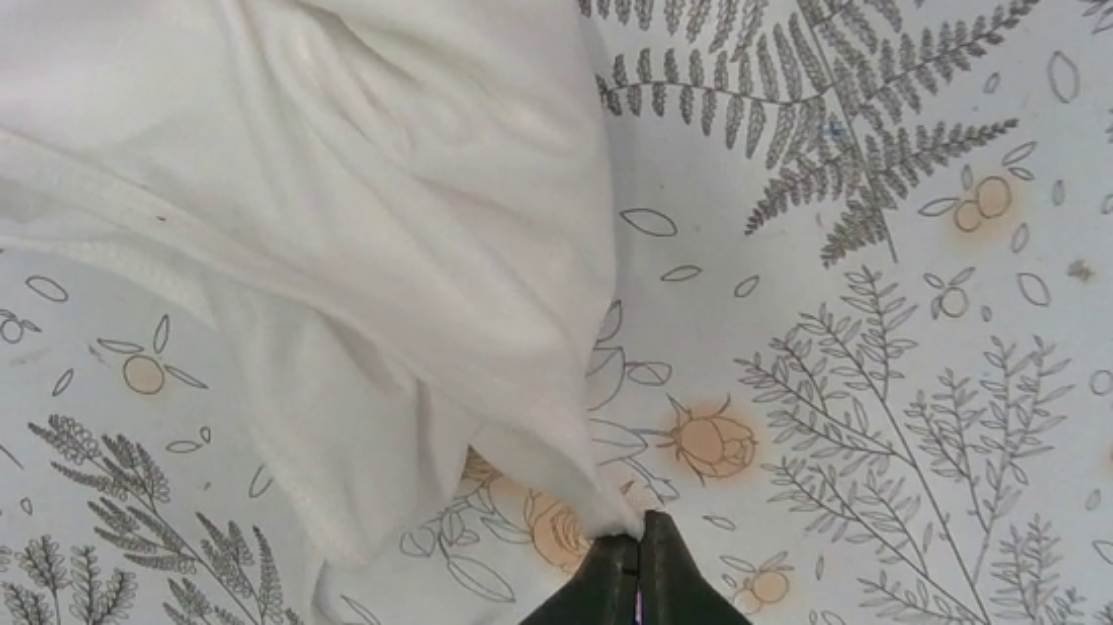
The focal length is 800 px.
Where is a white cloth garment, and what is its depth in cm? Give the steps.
Position in the image: (326, 136)
Opposite edges: (39, 248), (612, 248)
Size in pixels = 612 − 39 = 573 px
Real size ≈ 12.1 cm
Distance = focal length × real size ÷ size in pixels = 800 × 12.1 ÷ 573 = 16.9 cm
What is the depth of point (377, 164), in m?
0.155
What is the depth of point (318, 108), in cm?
15.3
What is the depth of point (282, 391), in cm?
16.9
